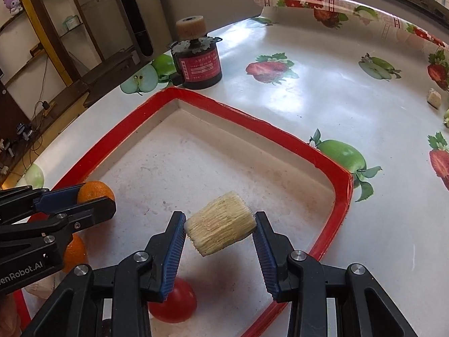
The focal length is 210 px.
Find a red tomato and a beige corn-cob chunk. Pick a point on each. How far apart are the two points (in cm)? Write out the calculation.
Red tomato: at (179, 305), depth ≈ 9.7 cm
Beige corn-cob chunk: at (226, 219), depth ≈ 11.1 cm
Difference across the image ≈ 5.6 cm
Depth difference = 11.1 − 9.7 = 1.4 cm
Distance = √(difference across the image² + depth difference²) = √(5.6² + 1.4²) = 5.8 cm
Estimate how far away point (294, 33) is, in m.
0.33
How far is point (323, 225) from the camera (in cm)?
13.2
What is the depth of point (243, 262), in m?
0.13
